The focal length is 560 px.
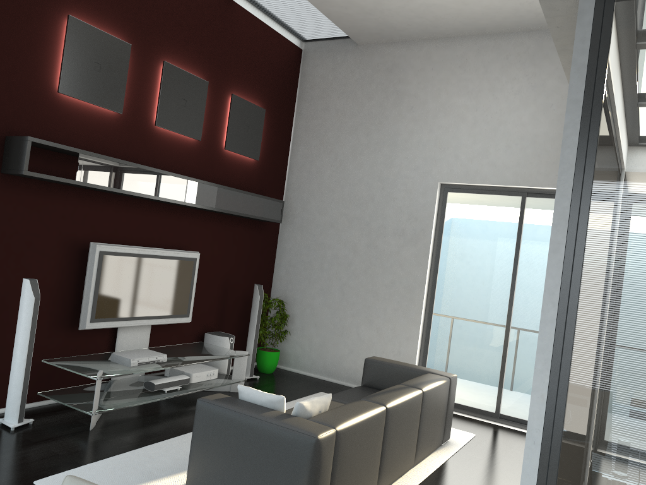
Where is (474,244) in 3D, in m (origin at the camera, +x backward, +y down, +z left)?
(-6.67, 0.03, -1.80)

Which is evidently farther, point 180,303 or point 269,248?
point 269,248

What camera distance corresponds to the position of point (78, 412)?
493 cm

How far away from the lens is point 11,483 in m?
3.50

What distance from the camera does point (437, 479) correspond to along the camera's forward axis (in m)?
4.47

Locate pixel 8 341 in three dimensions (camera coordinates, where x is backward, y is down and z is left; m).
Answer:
(-4.70, 0.83, 2.64)

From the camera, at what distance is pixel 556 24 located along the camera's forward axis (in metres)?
2.23

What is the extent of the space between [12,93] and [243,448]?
11.1ft

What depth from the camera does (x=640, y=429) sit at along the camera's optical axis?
1.73m

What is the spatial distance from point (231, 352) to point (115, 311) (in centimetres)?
144

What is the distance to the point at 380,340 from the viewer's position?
7067mm

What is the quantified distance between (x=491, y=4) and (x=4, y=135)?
4866mm

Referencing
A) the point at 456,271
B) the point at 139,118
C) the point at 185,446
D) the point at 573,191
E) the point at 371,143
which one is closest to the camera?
the point at 573,191

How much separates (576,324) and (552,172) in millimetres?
4805

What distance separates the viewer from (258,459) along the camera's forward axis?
3.26m

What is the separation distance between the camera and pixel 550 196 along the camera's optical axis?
6.31 meters

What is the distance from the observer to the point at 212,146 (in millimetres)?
6602

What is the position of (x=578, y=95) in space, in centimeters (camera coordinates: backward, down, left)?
(-188, -50, -86)

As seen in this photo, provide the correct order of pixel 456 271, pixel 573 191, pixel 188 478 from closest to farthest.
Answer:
1. pixel 573 191
2. pixel 188 478
3. pixel 456 271

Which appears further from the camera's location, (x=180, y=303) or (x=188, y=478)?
(x=180, y=303)

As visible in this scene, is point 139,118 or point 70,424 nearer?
point 70,424

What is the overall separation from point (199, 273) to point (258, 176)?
160 cm

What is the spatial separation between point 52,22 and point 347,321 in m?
4.67
